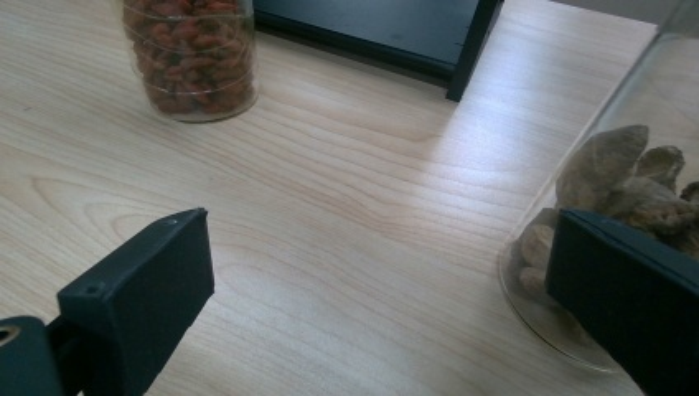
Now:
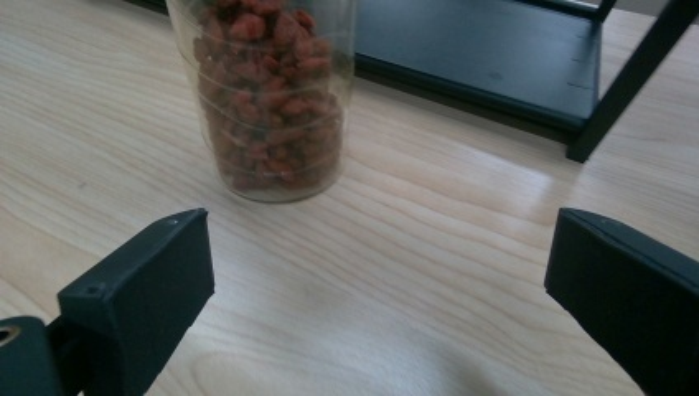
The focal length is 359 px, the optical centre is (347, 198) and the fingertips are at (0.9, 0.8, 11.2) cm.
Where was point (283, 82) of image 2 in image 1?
[196, 21]
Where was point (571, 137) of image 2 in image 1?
[449, 83]
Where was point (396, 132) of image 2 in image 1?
[305, 78]
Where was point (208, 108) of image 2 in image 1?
[134, 37]
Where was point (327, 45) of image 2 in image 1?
out of view
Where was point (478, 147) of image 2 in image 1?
[374, 90]
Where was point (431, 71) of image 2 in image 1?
[333, 29]
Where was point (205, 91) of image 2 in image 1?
[129, 21]
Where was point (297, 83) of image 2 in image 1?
[207, 23]
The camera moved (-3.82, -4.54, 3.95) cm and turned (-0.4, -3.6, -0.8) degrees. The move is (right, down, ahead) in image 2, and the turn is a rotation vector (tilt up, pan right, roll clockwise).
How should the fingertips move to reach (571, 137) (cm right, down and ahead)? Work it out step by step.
In image 1: (449, 83)
Lens distortion: small
With the camera's turn undone = (449, 83) rotated by (0.4, 3.6, 0.8) degrees = (476, 79)
Disparity in x = 476 − 571 = -95 px
Pixels from centre = 476 − 347 = 129 px
Depth = (focal length × move right − pixels from centre × move ahead) / disparity = (359 × (-3.82) − 129 × 3.95) / (-95) = (-1371.38 − 509.55) / (-95) = -1880.93 / (-95) = 19.8 cm
Right of the camera = (x − centre x) × depth / focal length = (571 − 347) × 19.8 / 359 = 12.4 cm
Down from the camera = (y − centre y) × depth / focal length = (137 − 198) × 19.8 / 359 = -3.4 cm
Offset = (right, down, depth) − fingertips = (12.4, -3.4, 19.8) − (0.9, 0.8, 11.2) = (11.5, -4.2, 8.6) cm
Is that point where the fingertips would close? no
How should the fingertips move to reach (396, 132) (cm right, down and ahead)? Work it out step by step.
In image 1: (305, 78)
Lens distortion: small
With the camera's turn undone = (305, 78) rotated by (0.4, 3.6, 0.8) degrees = (329, 75)
Disparity in x = 329 − 396 = -67 px
Pixels from centre = 329 − 347 = -18 px
Depth = (focal length × move right − pixels from centre × move ahead) / disparity = (359 × (-3.82) − (-18) × 3.95) / (-67) = (-1371.38 − (-71.1)) / (-67) = -1300.28 / (-67) = 19.4 cm
Right of the camera = (x − centre x) × depth / focal length = (396 − 347) × 19.4 / 359 = 2.6 cm
Down from the camera = (y − centre y) × depth / focal length = (132 − 198) × 19.4 / 359 = -3.6 cm
Offset = (right, down, depth) − fingertips = (2.6, -3.6, 19.4) − (0.9, 0.8, 11.2) = (1.7, -4.4, 8.2) cm
Is that point where the fingertips would close? no
